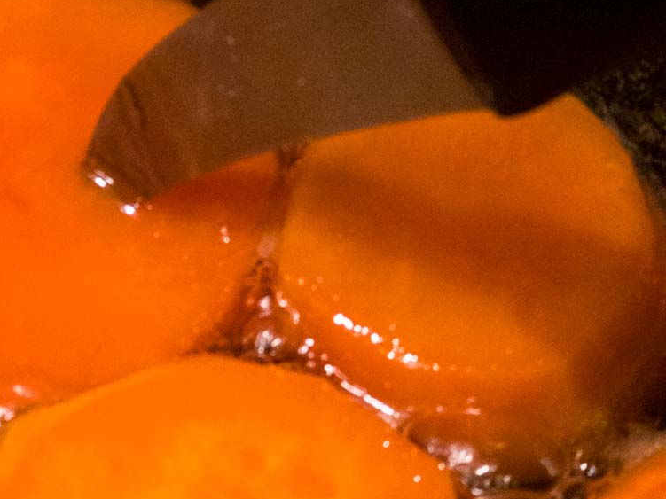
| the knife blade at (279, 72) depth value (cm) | 19.8 |
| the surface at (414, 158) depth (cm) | 22.5 |
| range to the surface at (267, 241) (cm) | 23.2 |
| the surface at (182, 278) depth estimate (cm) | 22.7 |
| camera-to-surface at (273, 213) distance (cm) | 23.2 |
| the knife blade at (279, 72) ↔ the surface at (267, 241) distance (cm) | 3.8 |
